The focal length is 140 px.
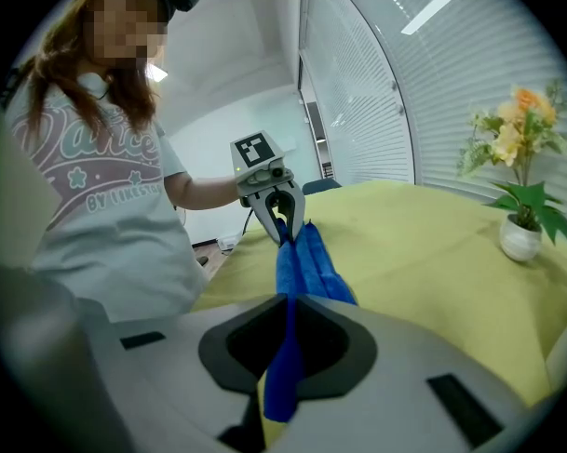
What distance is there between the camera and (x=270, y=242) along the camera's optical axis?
292 millimetres

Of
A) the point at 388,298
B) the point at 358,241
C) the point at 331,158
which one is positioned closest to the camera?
the point at 388,298

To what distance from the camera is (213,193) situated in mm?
335

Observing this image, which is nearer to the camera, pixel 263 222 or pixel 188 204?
pixel 263 222

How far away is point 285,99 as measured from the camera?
1880 mm

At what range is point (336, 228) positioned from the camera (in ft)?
0.874

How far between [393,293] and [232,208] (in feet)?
8.997

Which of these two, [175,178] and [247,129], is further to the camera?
[247,129]

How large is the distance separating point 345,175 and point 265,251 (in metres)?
1.162

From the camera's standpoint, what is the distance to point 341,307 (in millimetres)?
78

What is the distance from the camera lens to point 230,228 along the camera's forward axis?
272.4 cm

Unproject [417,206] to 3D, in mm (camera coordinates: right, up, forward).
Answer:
(305, 47, 241)

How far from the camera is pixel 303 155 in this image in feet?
7.183

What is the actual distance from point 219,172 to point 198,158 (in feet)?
1.722

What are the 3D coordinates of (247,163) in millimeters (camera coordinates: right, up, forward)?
(-59, 102, 212)

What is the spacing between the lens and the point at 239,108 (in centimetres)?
196.6

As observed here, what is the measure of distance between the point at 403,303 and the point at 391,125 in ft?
2.203

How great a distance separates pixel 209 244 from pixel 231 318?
10.701 ft

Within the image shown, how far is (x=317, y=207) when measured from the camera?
17.12 inches

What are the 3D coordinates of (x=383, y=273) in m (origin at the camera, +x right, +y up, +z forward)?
(0.109, -0.053, 0.129)

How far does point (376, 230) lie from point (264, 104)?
273.7 centimetres

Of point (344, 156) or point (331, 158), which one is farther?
point (331, 158)

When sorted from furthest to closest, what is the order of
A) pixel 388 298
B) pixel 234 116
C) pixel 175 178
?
1. pixel 234 116
2. pixel 175 178
3. pixel 388 298
